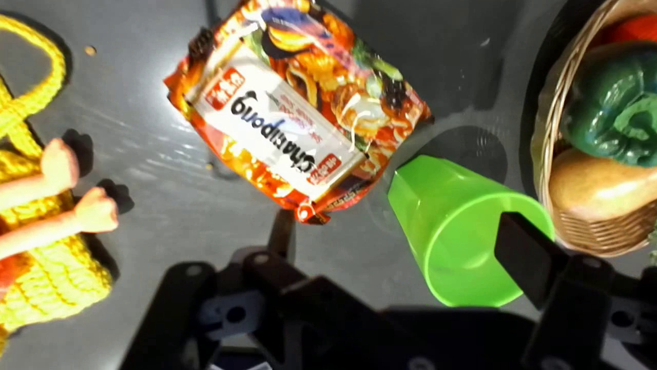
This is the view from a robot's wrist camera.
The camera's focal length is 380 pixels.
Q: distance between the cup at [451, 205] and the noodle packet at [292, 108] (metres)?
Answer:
About 0.123 m
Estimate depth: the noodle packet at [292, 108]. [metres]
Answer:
About 0.258 m
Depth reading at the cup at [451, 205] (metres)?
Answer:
About 0.233 m
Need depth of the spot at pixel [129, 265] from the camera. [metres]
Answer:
About 0.324 m
